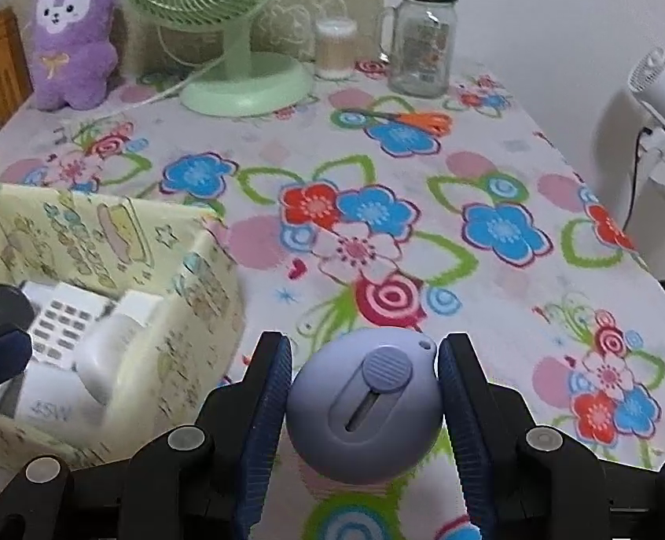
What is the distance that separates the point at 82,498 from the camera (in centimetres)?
6.9

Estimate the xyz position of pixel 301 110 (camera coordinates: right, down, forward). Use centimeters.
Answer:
(-3.7, -18.4, 53.9)

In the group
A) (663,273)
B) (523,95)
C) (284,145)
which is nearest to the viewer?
(284,145)

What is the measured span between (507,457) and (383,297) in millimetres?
264

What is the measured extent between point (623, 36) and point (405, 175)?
568mm

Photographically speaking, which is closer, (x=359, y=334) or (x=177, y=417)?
(x=359, y=334)

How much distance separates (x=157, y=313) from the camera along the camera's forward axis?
0.20 metres

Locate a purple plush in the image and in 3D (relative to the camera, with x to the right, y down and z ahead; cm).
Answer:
(70,33), at (-34.0, -28.9, 49.5)

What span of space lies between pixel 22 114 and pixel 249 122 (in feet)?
1.17

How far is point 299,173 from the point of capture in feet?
1.47

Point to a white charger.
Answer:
(109, 347)

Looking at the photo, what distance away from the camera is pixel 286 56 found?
610 millimetres

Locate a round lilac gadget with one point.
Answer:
(365, 414)

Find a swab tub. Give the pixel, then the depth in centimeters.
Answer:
(335, 49), 58.3 centimeters

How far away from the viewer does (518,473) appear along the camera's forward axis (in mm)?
73

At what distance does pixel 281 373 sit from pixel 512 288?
0.896 ft

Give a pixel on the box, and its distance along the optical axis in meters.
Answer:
(180,308), 0.212 meters

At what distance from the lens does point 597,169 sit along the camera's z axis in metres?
0.85

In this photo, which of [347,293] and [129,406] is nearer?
[129,406]

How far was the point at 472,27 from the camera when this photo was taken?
2.111ft

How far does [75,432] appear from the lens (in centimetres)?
21.3

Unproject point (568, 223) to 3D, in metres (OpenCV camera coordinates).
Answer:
(0.213, -0.039, 0.399)
